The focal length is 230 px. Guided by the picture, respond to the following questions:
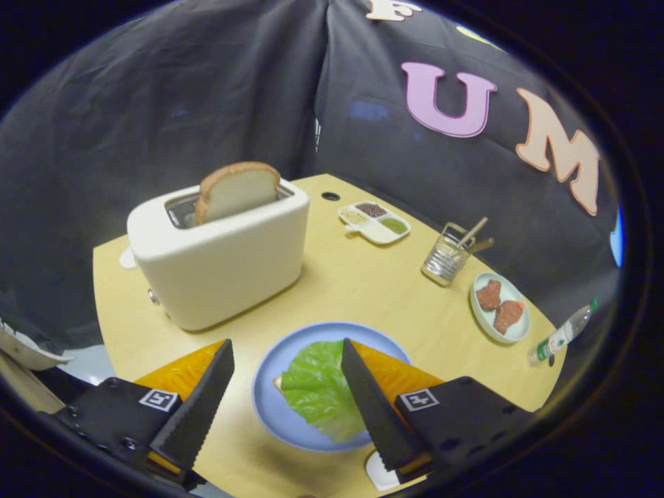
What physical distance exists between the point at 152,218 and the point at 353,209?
0.467 meters

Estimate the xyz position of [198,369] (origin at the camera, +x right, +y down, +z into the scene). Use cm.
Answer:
(-6.5, 7.1, 8.5)

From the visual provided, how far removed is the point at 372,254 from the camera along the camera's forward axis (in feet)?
1.526

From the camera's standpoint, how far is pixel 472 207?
1.975 ft

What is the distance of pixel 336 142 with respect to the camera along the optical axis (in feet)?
2.530

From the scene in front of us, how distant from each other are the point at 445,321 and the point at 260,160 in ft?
2.586

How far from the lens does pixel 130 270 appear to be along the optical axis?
0.289 m

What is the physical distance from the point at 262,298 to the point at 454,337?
33.6 centimetres

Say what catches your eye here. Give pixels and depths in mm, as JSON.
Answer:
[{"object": "lettuce leaf", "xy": [315, 387], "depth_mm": 199}, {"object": "worktop", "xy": [360, 290], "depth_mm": 381}, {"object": "white toaster", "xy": [221, 266], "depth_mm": 211}, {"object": "bread slice", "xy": [236, 190], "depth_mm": 201}, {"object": "blue plate", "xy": [271, 408], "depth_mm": 187}]

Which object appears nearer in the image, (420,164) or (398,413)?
(398,413)

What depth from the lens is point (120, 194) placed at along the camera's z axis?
1.390 ft

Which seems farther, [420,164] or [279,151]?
[279,151]

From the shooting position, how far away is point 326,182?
0.740 metres

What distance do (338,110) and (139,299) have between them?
2.883ft

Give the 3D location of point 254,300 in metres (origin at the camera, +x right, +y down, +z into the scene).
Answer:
(-0.106, 0.082, 0.294)

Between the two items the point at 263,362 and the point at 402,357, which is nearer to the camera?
the point at 263,362

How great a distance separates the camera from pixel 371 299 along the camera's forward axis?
0.371 meters

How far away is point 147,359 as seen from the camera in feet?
0.623
